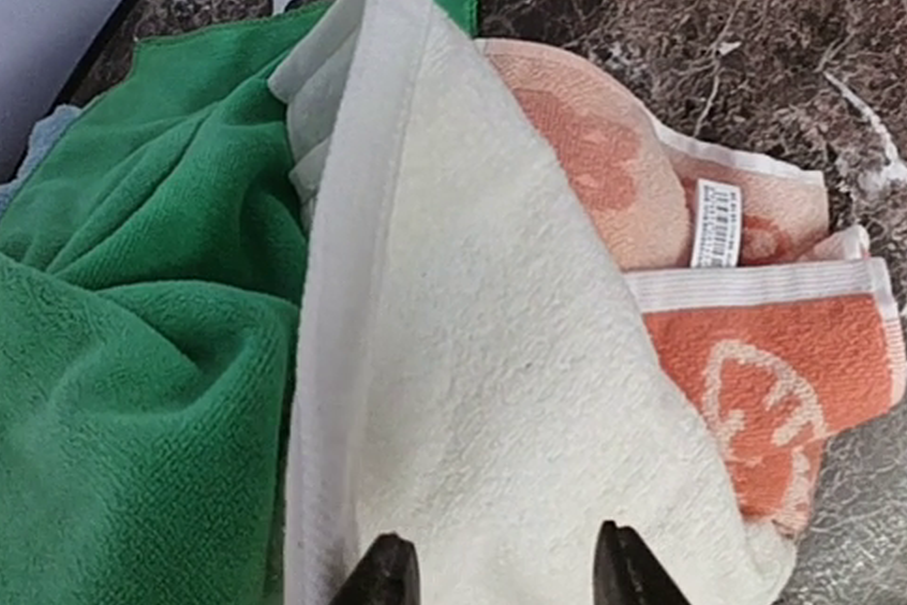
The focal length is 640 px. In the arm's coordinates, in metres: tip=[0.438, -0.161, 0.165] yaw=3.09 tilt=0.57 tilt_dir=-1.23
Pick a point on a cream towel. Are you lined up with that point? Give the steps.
Cream towel: pixel (490, 411)
Spot straight below the gripper: (567, 456)
Gap right in the picture ≈ -0.019 m
Gap up in the picture ≈ 0.012 m
Picture right, in the arm's axes = (cos(yaw), sin(yaw)) = (cos(3.09), sin(3.09)) = (-0.999, 0.052)
Picture up, in the arm's axes = (-sin(yaw), cos(yaw)) = (-0.052, -0.999)
Move = gap right * picture right + gap up * picture up = -0.019 * (-0.999, 0.052) + 0.012 * (-0.052, -0.999) = (0.018, -0.013) m
Goal = tip + move = (0.438, -0.161) + (0.018, -0.013) = (0.456, -0.174) m
Distance to move = sqrt(0.018^2 + (-0.013)^2) = 0.022 m
Lined up (within 0.02 m)? 0.022 >= 0.02, so no
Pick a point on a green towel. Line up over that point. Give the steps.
Green towel: pixel (102, 351)
Spot straight below the gripper: (567, 456)
Gap right in the picture ≈ -0.091 m
Gap up in the picture ≈ 0.028 m
Picture right, in the arm's axes = (cos(yaw), sin(yaw)) = (cos(3.09), sin(3.09)) = (-0.999, 0.052)
Picture up, in the arm's axes = (-sin(yaw), cos(yaw)) = (-0.052, -0.999)
Move = gap right * picture right + gap up * picture up = -0.091 * (-0.999, 0.052) + 0.028 * (-0.052, -0.999) = (0.089, -0.033) m
Goal = tip + move = (0.438, -0.161) + (0.089, -0.033) = (0.527, -0.194) m
Distance to move = sqrt(0.089^2 + (-0.033)^2) = 0.095 m
Lined up before the move (within 0.02 m)? 0.095 >= 0.02, so no
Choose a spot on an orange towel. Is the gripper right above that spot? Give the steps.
Orange towel: pixel (784, 354)
Spot straight below the gripper: (567, 456)
Gap right in the picture ≈ 0.062 m
Gap up in the picture ≈ 0.020 m
Picture right, in the arm's axes = (cos(yaw), sin(yaw)) = (cos(3.09), sin(3.09)) = (-0.999, 0.052)
Picture up, in the arm's axes = (-sin(yaw), cos(yaw)) = (-0.052, -0.999)
Move = gap right * picture right + gap up * picture up = 0.062 * (-0.999, 0.052) + 0.020 * (-0.052, -0.999) = (-0.063, -0.017) m
Goal = tip + move = (0.438, -0.161) + (-0.063, -0.017) = (0.375, -0.178) m
Distance to move = sqrt((-0.063)^2 + (-0.017)^2) = 0.065 m
Lined up (within 0.02 m)? 0.065 >= 0.02, so no
